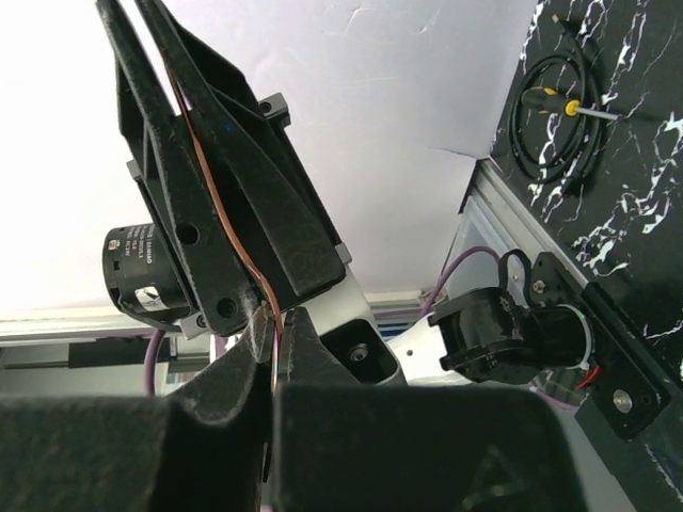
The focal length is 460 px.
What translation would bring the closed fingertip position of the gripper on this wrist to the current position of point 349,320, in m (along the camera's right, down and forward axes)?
(0.023, 0.009, 0.052)

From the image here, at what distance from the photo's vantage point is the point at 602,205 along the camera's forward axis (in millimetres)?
458

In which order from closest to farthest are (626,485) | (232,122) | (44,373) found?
(232,122)
(626,485)
(44,373)

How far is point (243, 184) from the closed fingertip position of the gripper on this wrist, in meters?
0.052

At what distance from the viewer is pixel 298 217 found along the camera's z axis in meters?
0.179

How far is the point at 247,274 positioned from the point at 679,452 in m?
0.398

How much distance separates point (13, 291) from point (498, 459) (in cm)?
84.3

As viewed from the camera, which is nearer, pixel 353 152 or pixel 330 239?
pixel 330 239

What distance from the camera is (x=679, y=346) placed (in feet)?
1.252

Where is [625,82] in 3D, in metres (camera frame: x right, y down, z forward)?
(0.249, -0.153, 0.425)

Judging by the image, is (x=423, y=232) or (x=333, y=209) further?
(x=423, y=232)

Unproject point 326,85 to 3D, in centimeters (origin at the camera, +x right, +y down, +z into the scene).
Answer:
(-2.0, -20.6, 56.3)

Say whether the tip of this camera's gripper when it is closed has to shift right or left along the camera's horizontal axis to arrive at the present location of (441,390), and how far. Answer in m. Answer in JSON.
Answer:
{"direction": "right", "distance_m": 0.027}

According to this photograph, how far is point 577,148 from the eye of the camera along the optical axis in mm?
478

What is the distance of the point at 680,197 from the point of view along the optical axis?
0.378 metres

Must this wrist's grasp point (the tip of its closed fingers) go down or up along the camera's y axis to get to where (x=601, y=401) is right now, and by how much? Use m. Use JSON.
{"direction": "down", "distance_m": 0.121}

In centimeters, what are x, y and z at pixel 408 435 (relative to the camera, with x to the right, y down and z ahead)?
(0.4, 1.2, 3.2)

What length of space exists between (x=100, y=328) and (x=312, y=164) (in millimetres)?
445

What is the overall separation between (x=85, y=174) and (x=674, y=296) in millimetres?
648

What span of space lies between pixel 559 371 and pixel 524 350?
12.5 cm

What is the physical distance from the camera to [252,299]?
0.593 feet

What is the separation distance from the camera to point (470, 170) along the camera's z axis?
0.682m

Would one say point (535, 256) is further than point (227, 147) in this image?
Yes

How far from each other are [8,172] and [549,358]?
667mm

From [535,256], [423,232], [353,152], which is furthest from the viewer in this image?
[423,232]

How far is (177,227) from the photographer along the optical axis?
167 mm

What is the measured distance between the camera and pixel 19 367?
2991mm
